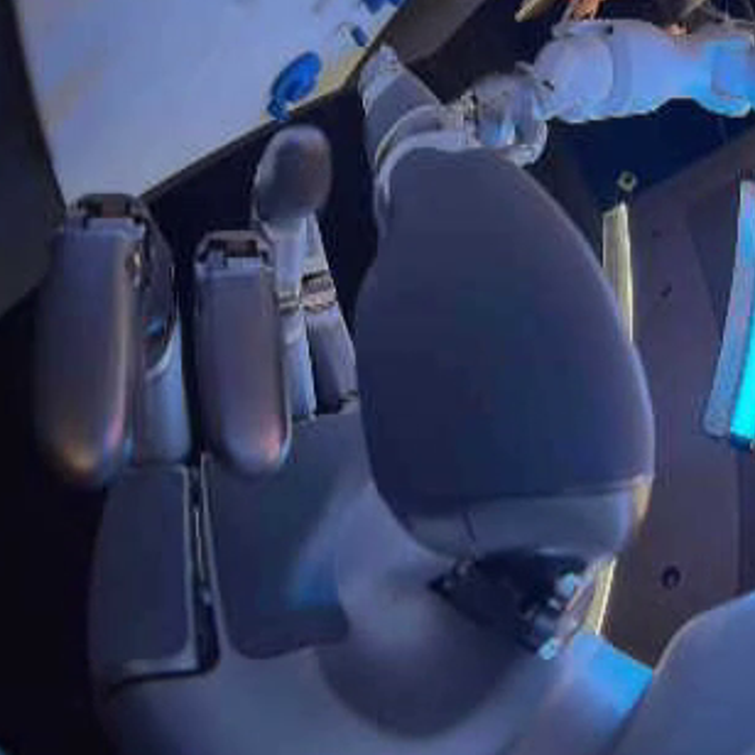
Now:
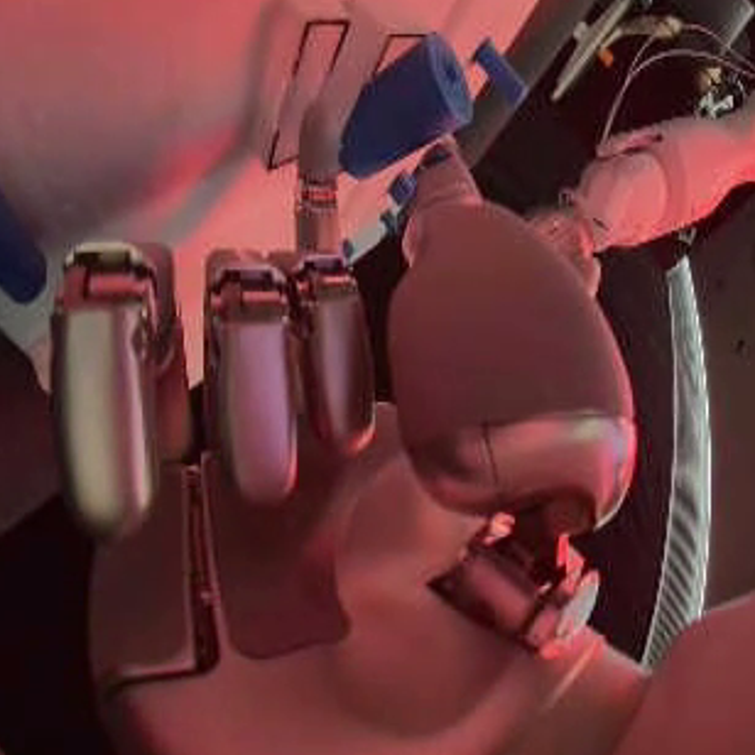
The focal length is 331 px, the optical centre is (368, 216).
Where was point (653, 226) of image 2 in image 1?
[596, 105]
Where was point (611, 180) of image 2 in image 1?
[561, 49]
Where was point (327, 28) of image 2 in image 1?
out of view
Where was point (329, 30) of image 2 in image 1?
out of view
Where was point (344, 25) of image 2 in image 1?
out of view
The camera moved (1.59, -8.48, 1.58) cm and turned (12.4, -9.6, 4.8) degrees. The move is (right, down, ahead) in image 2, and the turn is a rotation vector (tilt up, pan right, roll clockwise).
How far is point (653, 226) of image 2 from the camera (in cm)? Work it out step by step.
In image 1: (596, 105)
Lens distortion: too large to triangulate
Estimated depth: about 31.6 cm
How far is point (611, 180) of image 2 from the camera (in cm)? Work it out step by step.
In image 1: (561, 49)
Lens distortion: too large to triangulate
Estimated depth: about 32.6 cm
